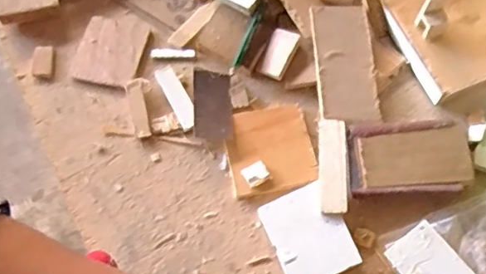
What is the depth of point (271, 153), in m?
0.507
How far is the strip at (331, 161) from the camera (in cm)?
50.0
